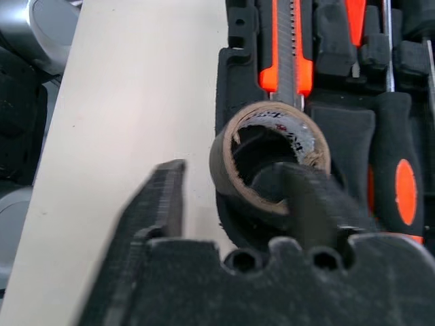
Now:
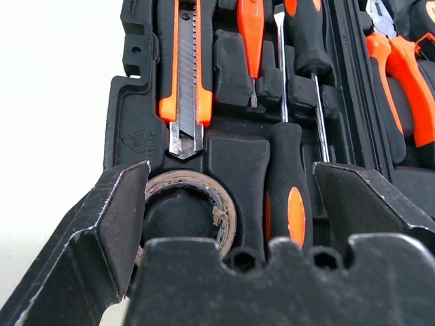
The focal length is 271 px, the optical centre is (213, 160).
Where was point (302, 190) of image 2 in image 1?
[412, 163]
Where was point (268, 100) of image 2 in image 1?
[373, 69]
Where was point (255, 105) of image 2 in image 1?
[357, 75]
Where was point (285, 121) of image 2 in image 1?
[391, 90]
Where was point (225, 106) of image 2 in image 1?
[326, 76]
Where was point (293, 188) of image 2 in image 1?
[403, 160]
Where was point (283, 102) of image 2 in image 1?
[388, 71]
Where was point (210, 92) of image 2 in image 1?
[311, 62]
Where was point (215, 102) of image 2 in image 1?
[316, 73]
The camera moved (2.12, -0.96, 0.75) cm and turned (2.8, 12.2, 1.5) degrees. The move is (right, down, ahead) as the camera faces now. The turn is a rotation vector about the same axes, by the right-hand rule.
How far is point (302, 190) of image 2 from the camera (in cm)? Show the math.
Same point in image 1: (412, 163)
Lens distortion: small
Corrected for the turn = (412, 163) rotated by (-2.8, -12.2, -1.5) degrees = (335, 171)
Parallax in x = 335 - 302 = 33 px
Pixels from centre = 335 - 213 = 122 px
Depth = (focal length × move right - pixels from centre × move ahead) / parallax = (271 × 2.12 - 122 × 0.75) / 33 = (574.52 - 91.5) / 33 = 483.02 / 33 = 14.6 cm
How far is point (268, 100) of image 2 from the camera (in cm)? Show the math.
Same point in image 1: (373, 69)
Lens distortion: small
Corrected for the turn = (373, 69) rotated by (-2.8, -12.2, -1.5) degrees = (299, 88)
Parallax in x = 299 - 268 = 31 px
Pixels from centre = 299 - 213 = 86 px
Depth = (focal length × move right - pixels from centre × move ahead) / parallax = (271 × 2.12 - 86 × 0.75) / 31 = (574.52 - 64.5) / 31 = 510.02 / 31 = 16.5 cm
